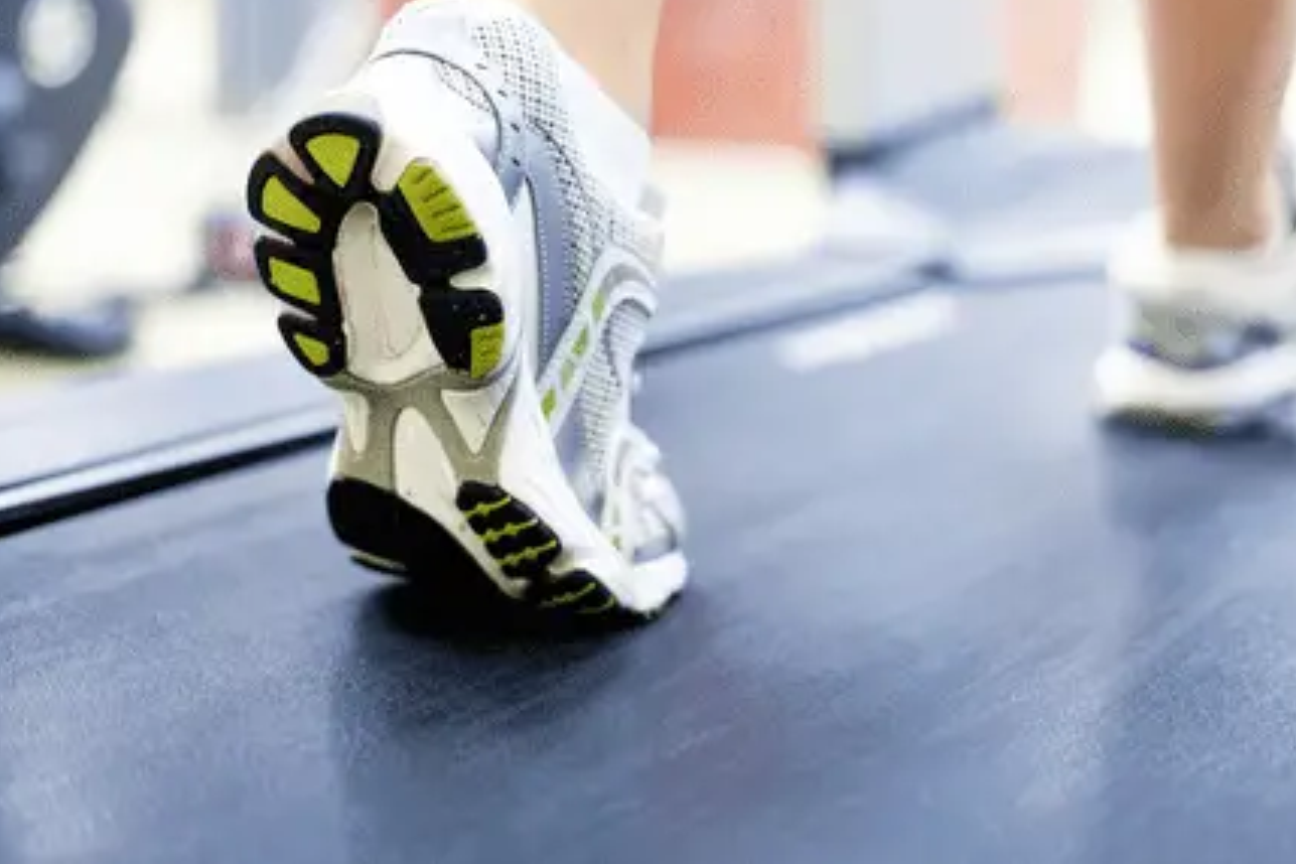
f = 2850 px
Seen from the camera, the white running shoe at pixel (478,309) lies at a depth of 89.1 cm.
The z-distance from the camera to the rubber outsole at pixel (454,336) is 89.8 cm.
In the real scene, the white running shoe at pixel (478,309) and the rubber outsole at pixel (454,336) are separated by 1.4 cm, point to point.
